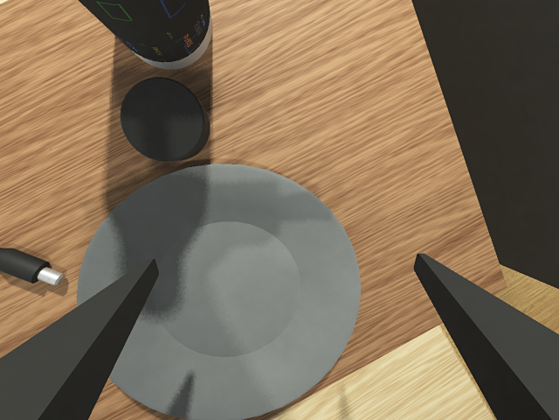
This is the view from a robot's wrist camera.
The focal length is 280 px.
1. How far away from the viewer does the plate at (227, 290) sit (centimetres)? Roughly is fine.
Around 22 cm
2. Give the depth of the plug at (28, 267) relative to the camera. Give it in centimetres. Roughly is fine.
Around 19 cm
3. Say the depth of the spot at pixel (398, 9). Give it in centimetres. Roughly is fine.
Around 20 cm
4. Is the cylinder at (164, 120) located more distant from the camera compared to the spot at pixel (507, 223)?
No
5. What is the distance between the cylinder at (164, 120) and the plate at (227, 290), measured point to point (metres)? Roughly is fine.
Around 0.13 m
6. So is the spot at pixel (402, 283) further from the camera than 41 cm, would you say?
No
